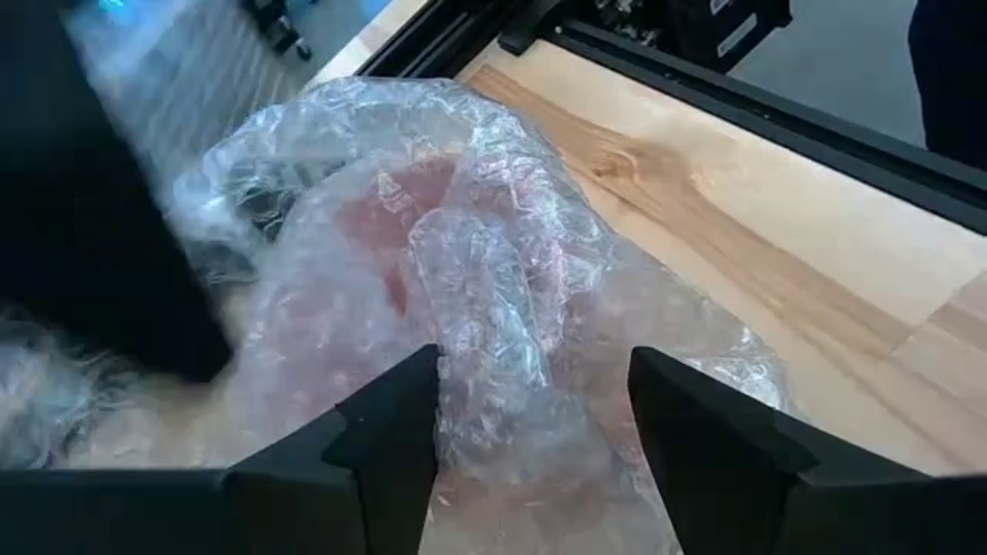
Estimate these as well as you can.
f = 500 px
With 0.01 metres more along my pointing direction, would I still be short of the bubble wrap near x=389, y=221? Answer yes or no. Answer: Yes
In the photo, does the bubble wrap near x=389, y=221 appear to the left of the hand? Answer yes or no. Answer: Yes
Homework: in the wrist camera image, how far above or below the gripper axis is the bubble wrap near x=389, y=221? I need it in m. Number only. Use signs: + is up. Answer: 0.025
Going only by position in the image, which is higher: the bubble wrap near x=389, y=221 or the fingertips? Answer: The bubble wrap near x=389, y=221
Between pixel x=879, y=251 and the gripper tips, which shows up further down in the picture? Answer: The gripper tips
